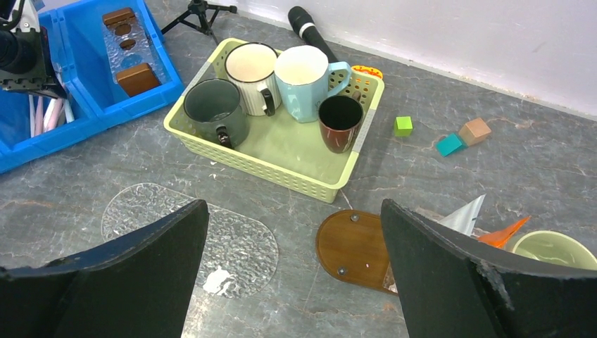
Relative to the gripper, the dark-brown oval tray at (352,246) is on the right.
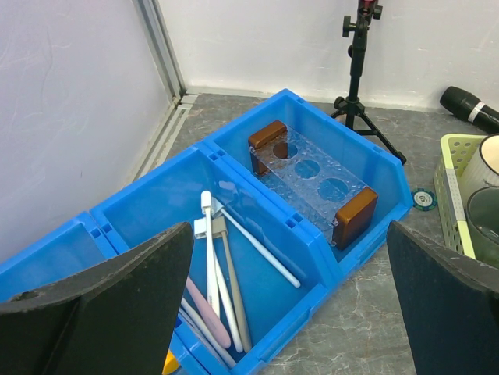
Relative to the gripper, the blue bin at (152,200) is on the left.
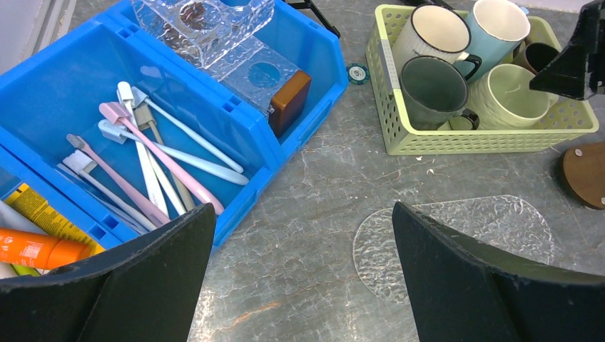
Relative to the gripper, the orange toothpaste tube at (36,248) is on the left.
